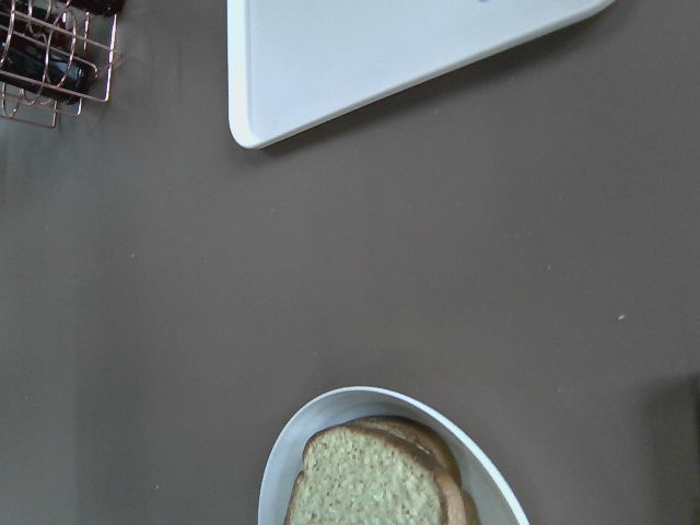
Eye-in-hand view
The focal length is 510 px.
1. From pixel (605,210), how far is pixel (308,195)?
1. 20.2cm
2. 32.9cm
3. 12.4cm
1
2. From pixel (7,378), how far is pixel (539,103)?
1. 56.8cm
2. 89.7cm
2
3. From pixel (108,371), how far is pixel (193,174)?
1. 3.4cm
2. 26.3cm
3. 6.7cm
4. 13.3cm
2
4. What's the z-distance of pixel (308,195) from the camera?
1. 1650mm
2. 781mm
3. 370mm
3
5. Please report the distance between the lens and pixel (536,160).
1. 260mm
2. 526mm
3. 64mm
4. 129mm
1
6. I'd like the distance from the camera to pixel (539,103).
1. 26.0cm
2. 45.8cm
1
